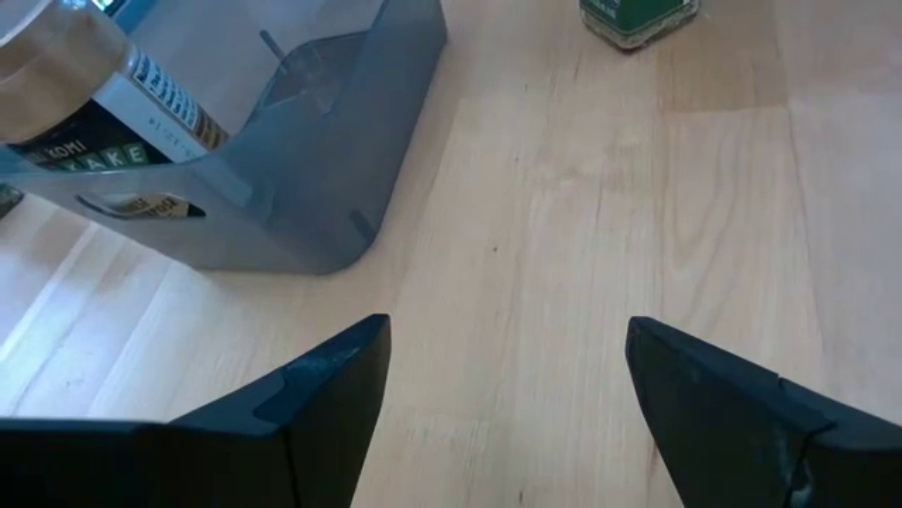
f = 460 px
- Please check if the fingers are aligned to the grey bin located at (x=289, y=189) within 30 mm.
- No.
- how far left right up down to get on the tan-lidded jar located at (x=102, y=113)
Use millimeters. Tell me briefly.
- Move 132 mm to the left and 49 mm up.
- Give me the in-plane correction for aiming the gripper at the green-lidded jar located at (x=634, y=23). Use millimeters. Tell me briefly.
- Shift 73 mm to the right and 86 mm up.
